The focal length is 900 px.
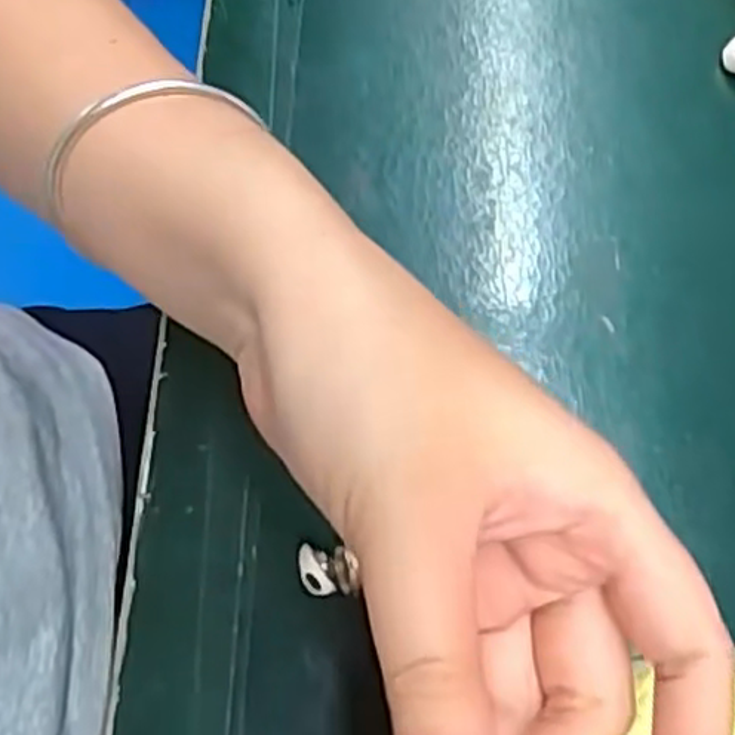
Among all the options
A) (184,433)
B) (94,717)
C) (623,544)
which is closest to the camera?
(623,544)

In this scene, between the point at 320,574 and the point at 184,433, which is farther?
the point at 184,433

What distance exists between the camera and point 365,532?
18.1 cm

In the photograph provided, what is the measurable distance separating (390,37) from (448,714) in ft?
0.821

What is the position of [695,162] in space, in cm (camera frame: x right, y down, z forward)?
(12.2, -7.5, 31.6)

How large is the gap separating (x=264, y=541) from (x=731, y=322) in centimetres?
16.9

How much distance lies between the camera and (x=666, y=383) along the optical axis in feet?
0.990

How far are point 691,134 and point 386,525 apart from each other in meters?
0.216

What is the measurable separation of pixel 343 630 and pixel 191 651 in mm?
45

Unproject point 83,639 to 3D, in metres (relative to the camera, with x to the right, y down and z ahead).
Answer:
(-0.112, 0.104, 0.399)

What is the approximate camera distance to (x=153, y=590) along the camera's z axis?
0.976 ft

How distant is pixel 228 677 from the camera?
288 mm

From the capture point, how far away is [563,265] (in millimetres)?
311

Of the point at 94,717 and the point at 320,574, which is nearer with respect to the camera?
the point at 320,574

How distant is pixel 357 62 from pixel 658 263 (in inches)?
5.38

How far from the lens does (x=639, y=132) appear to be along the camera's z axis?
321 millimetres

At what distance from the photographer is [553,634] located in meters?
0.208

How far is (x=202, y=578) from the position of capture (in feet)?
0.973

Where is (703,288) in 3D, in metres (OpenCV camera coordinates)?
(0.117, -0.028, 0.303)

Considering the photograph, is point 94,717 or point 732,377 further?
point 94,717

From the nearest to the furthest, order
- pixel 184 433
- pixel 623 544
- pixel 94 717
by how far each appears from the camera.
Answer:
pixel 623 544
pixel 184 433
pixel 94 717

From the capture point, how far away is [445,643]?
174 mm

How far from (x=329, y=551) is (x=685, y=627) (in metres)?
0.124
